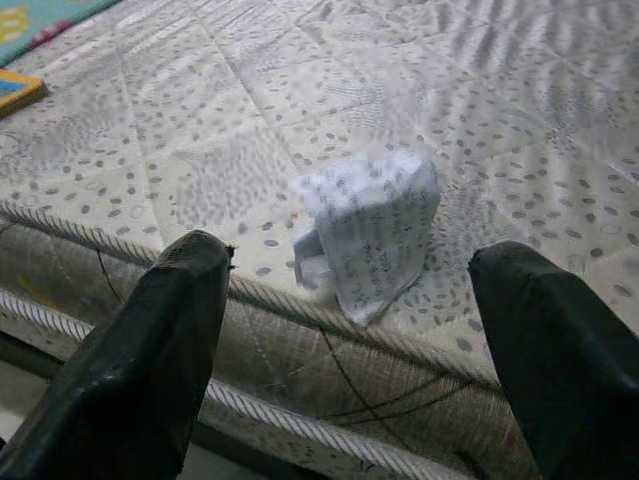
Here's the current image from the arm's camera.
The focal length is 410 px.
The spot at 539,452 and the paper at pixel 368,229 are 126 mm apart.
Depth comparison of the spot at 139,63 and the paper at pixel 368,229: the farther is the spot at 139,63.
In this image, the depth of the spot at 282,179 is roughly 286 mm.
